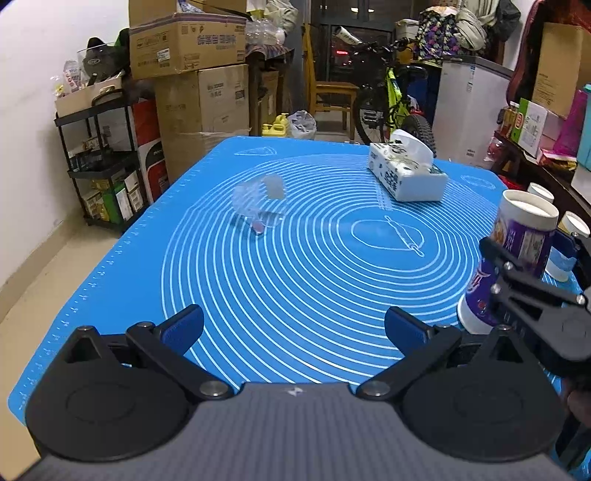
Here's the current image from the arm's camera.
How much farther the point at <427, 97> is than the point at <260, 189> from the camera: 1474 mm.
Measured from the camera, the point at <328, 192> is 413 mm away.
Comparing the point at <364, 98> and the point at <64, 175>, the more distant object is the point at <364, 98>.
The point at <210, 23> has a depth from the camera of 750 mm.
